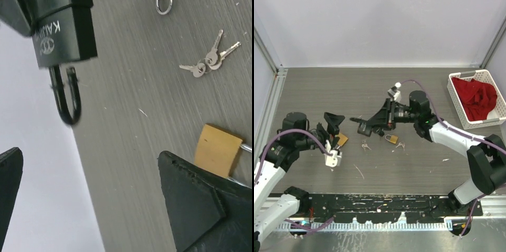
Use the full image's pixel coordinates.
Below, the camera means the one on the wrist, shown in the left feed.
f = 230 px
Query: Determine which is closer to the fingertips between the black padlock at [64, 31] and the brass padlock at [219, 152]. Answer in a sentence.
Result: Pretty sure it's the black padlock.
